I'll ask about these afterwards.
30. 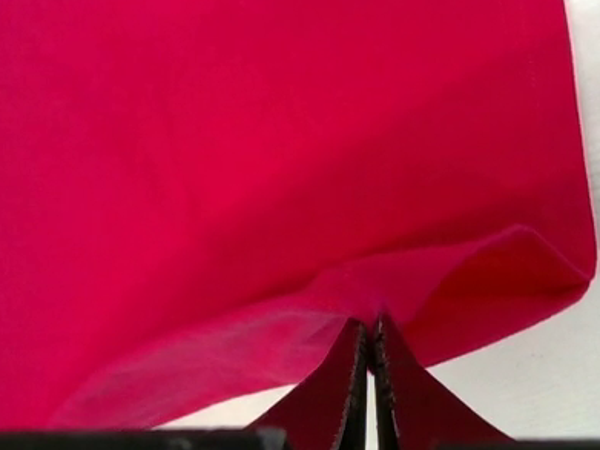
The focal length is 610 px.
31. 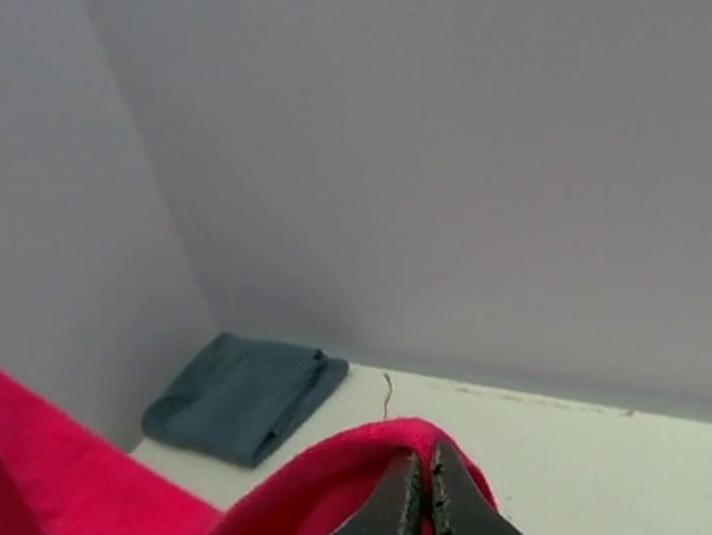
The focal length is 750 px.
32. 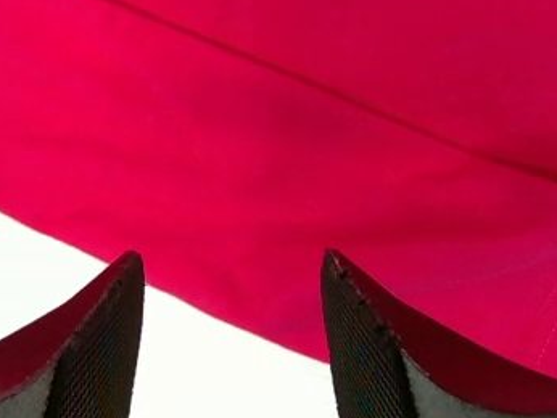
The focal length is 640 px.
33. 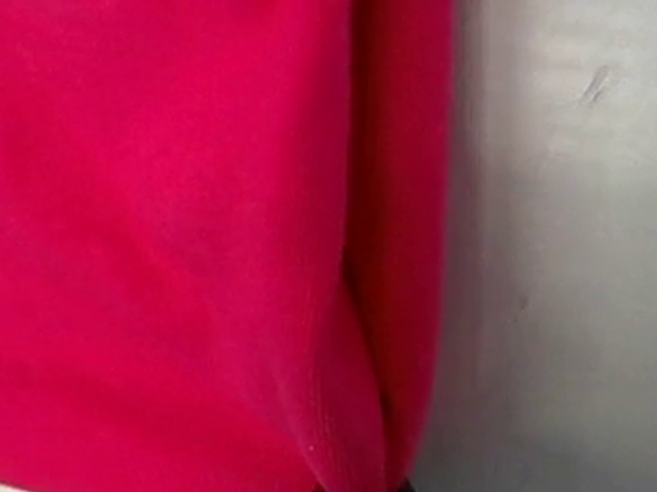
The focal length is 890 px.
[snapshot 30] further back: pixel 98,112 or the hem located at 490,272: pixel 98,112
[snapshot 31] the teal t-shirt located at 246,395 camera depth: 109.5 cm
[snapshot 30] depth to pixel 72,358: 34.6 cm
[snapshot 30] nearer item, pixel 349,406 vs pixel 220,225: pixel 349,406
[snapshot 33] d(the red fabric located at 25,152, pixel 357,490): 7.7 cm
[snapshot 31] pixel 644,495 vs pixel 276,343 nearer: pixel 644,495
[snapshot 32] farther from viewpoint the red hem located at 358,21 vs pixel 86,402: the red hem located at 358,21
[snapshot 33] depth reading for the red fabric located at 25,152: 14.9 cm
